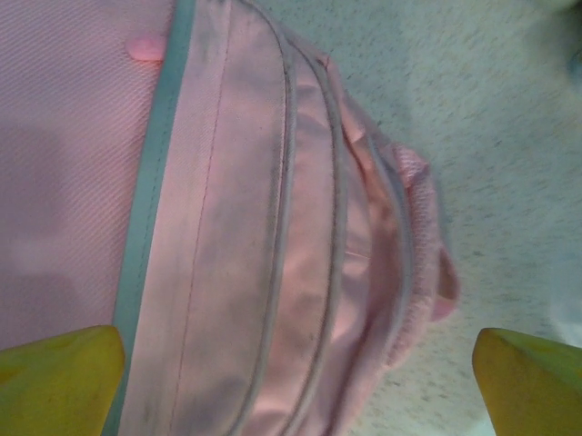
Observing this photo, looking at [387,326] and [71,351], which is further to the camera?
[387,326]

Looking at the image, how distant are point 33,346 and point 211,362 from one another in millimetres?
68

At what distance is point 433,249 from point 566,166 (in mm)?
192

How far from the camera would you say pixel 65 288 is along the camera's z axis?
136 millimetres

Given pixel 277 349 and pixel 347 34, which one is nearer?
pixel 277 349

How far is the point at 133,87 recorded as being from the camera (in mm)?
153

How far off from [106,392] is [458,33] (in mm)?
391

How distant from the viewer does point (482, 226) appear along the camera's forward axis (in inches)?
10.73

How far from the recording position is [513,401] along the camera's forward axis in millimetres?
77

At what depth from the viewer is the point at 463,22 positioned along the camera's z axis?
341mm

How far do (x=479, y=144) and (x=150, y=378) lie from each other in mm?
295

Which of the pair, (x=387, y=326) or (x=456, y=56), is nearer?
(x=387, y=326)

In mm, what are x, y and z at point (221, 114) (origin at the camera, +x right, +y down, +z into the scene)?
(-30, -44, 151)

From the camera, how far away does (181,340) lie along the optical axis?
0.435 ft

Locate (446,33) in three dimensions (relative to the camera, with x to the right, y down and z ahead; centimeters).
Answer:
(14.9, -17.6, 33.5)

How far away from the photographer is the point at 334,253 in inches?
6.22

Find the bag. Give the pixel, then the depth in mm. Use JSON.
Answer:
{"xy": [227, 227], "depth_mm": 143}

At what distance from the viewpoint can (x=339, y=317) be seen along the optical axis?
0.173 metres
